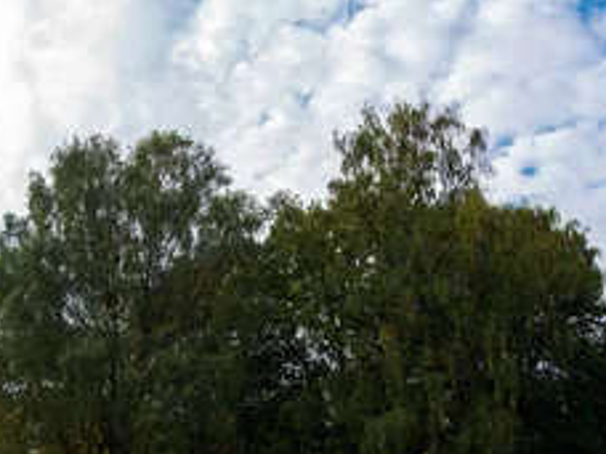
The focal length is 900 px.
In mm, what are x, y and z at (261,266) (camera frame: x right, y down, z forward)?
(-1689, 1641, 36582)

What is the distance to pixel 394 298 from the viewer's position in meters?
31.3

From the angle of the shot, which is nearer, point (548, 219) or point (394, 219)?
point (394, 219)

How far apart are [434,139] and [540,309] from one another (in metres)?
7.67

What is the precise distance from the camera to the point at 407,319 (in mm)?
30901

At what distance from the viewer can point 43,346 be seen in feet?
104

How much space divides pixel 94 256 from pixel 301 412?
10.1 m

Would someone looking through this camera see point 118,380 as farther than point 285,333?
No

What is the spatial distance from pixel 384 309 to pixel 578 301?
15370 millimetres

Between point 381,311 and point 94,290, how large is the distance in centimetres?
1076

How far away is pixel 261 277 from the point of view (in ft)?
119

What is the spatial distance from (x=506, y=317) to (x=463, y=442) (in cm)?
465

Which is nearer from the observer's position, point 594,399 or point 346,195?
point 346,195

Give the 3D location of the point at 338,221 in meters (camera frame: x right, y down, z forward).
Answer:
(1.33, -0.18, 34.05)

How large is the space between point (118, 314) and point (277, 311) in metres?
6.81

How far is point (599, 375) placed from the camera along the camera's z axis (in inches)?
1707

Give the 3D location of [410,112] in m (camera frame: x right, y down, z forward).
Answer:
(3.94, -4.18, 33.66)

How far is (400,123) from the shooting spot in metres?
33.7

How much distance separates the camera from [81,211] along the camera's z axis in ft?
112

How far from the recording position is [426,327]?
3112 cm

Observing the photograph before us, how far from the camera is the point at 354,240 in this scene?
109 feet
